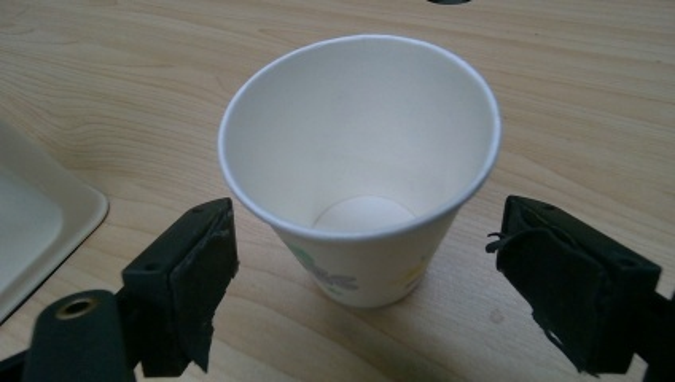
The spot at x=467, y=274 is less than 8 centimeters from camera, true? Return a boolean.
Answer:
false
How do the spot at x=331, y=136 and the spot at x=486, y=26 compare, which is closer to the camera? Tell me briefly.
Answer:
I'd say the spot at x=331, y=136.
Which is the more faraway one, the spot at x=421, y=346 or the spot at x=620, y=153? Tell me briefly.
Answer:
Looks like the spot at x=620, y=153.
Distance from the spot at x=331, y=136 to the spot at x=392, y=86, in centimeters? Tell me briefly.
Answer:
approx 2.9 centimeters
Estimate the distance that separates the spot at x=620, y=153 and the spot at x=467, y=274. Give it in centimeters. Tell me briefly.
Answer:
I'd say 10.6 centimeters.
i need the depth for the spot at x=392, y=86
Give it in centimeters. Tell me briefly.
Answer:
About 11.8 centimeters from the camera.
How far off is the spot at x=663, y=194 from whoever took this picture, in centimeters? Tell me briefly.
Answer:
It's roughly 15.7 centimeters from the lens.
